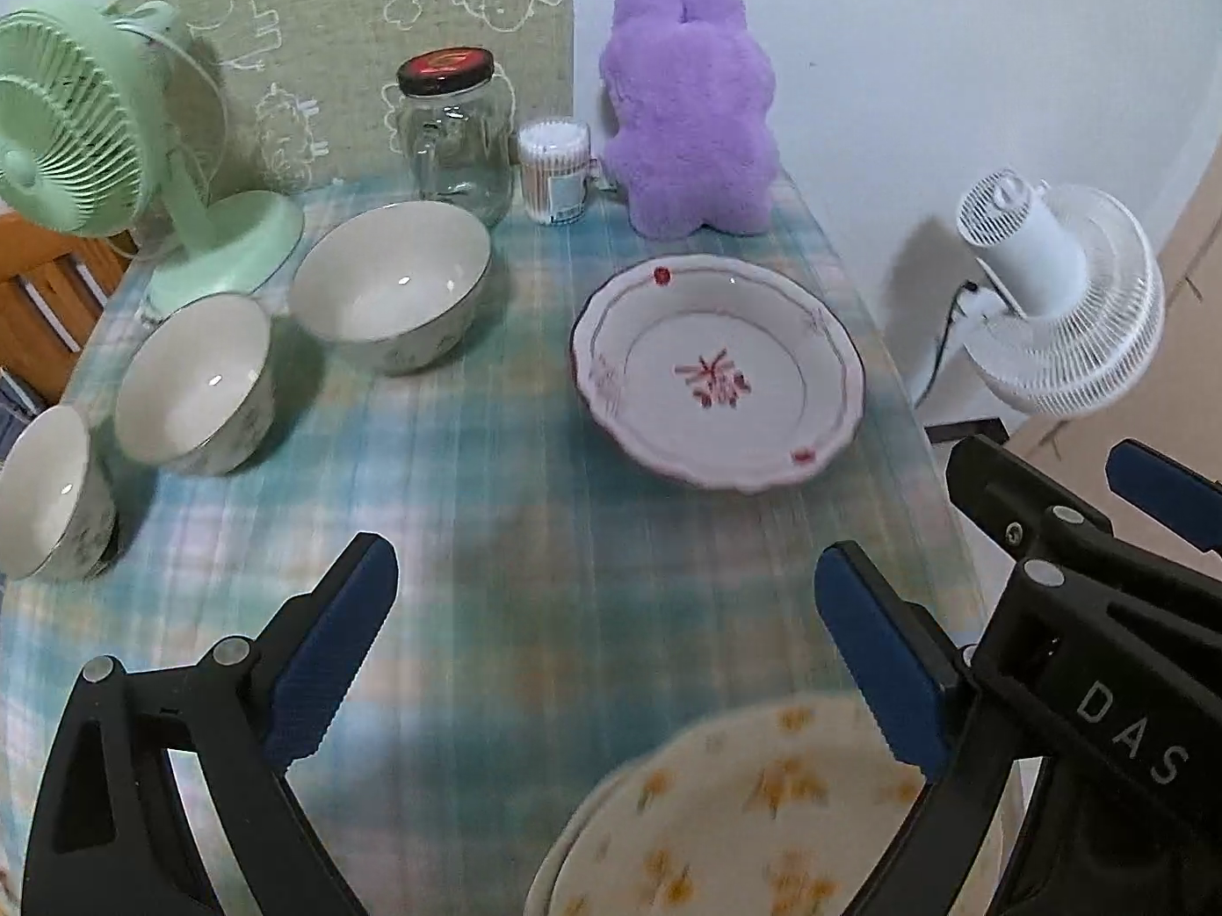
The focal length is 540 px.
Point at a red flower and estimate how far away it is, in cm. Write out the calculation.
Location: (719, 371)
Endpoints: (698, 359), (734, 407)
Size in pixels = √((734 − 698)² + (407 − 359)²) = 60 px
True size ≈ 3.9 cm
Distance from the camera = focal length × true size / size in pixels = 540 × 3.9 / 60 = 35.1 cm
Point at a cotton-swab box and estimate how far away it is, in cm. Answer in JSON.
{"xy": [556, 169], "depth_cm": 38.6}
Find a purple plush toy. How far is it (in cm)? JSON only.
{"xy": [688, 116], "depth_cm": 36.0}
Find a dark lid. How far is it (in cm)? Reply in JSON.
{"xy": [447, 72], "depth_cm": 31.5}
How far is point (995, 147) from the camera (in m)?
0.49
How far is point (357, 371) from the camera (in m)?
0.34
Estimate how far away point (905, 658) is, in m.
0.07
